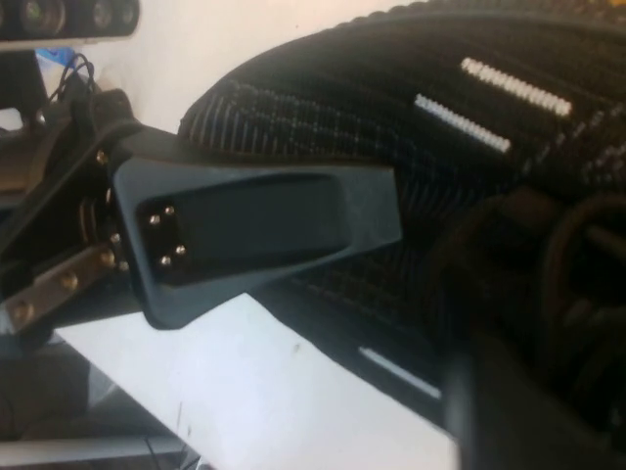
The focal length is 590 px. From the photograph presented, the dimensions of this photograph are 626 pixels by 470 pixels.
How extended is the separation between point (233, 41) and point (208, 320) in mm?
295

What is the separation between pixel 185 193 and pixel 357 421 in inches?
13.21

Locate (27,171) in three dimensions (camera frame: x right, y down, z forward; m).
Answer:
(-0.067, -0.017, 0.143)

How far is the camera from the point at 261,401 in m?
0.505

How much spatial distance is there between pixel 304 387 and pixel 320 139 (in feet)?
1.151

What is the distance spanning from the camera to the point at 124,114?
174 millimetres

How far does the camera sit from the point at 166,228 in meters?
0.154

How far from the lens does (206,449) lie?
53.1 cm

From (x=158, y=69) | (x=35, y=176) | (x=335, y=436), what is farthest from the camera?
(x=158, y=69)

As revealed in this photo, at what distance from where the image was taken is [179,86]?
667mm

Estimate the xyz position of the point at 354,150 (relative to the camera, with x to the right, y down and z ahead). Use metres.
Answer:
(0.014, -0.025, 0.162)

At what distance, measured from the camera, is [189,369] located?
56.5 centimetres

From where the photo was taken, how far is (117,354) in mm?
632

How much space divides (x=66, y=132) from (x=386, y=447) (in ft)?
1.143

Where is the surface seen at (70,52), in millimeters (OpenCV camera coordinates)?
(-321, -259, 815)

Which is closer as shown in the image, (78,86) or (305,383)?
(305,383)

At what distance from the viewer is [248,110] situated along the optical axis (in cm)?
16.7

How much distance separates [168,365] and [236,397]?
95 millimetres

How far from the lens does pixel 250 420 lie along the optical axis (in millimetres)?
508

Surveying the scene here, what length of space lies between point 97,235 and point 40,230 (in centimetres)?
1.7

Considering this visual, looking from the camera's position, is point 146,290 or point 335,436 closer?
point 146,290

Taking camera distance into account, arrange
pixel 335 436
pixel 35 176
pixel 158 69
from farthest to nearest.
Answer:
1. pixel 158 69
2. pixel 335 436
3. pixel 35 176

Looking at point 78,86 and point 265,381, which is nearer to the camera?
point 265,381
